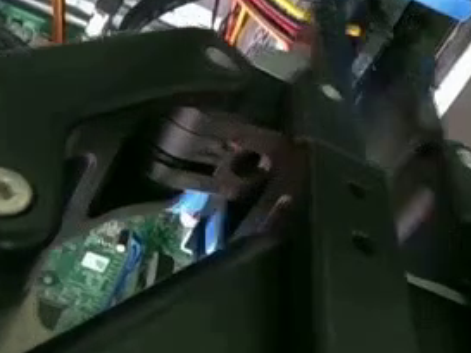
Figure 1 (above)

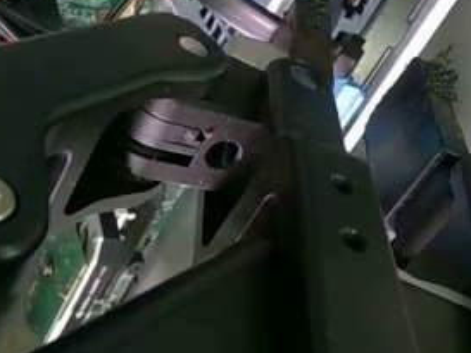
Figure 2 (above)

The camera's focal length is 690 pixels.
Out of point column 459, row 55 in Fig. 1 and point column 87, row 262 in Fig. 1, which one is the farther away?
Point column 87, row 262 in Fig. 1 is farther.
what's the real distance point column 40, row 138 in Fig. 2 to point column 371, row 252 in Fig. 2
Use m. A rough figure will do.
It's about 0.04 m.
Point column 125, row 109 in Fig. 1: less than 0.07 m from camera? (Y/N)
N
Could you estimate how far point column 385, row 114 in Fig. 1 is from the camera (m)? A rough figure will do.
I'd say 0.14 m.
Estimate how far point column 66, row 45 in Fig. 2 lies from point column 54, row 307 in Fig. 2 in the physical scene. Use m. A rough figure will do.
Best guess: 0.26 m.
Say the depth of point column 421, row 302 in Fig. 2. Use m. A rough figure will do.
About 0.09 m from the camera.
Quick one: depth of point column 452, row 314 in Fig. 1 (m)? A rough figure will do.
Close to 0.09 m.
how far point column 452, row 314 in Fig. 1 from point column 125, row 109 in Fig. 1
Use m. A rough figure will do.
Close to 0.05 m.
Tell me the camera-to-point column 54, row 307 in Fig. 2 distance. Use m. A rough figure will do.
Looks like 0.34 m.
